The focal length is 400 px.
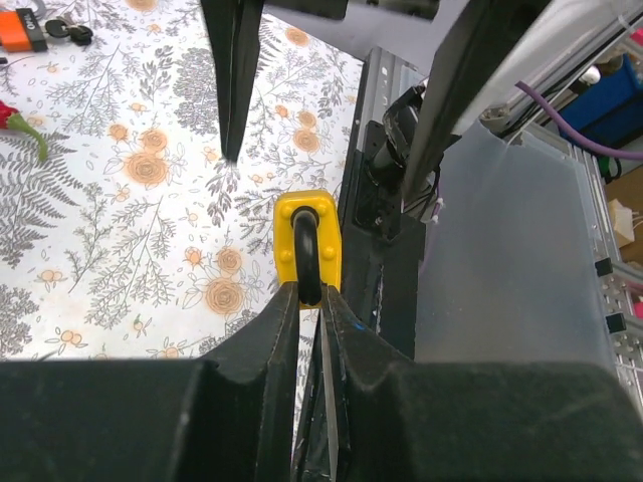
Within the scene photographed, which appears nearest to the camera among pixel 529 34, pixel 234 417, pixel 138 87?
pixel 234 417

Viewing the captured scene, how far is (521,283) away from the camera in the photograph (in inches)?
24.23

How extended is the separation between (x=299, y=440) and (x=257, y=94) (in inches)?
17.57

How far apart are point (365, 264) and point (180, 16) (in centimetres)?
44.3

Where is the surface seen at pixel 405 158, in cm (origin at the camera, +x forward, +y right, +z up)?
(48.0, 11.2, 10.5)

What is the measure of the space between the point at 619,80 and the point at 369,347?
2.742 meters

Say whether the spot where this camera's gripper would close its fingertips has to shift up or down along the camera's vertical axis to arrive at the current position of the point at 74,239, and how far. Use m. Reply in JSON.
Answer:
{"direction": "up", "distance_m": 0.023}

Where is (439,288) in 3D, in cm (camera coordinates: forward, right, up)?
(54.2, 17.3, -6.1)

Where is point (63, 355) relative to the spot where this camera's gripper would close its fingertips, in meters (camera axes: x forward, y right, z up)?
(0.190, -0.217, -0.079)

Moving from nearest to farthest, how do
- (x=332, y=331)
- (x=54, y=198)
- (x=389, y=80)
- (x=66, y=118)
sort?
(x=332, y=331) → (x=54, y=198) → (x=66, y=118) → (x=389, y=80)

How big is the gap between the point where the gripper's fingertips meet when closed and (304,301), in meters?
0.015

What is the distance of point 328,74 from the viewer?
639 mm

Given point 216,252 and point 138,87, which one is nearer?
point 216,252

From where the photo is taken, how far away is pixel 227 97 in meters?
0.157

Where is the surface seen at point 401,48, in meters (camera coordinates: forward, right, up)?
(0.720, 0.161, 0.361)

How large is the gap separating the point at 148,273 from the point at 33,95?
240mm

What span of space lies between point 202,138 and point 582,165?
0.815 meters

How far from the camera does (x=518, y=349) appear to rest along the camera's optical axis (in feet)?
1.818

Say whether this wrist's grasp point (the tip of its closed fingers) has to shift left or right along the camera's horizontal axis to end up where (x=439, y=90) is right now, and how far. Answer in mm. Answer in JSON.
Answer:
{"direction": "right", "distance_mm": 52}

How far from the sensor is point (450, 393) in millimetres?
32

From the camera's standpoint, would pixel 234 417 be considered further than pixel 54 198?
No

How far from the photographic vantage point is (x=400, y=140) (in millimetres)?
476

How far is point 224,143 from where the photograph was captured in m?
0.169

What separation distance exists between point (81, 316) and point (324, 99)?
44.6cm

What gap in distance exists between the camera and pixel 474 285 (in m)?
0.572

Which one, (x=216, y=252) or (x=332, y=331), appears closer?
(x=332, y=331)

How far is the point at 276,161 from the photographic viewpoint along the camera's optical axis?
1.716ft
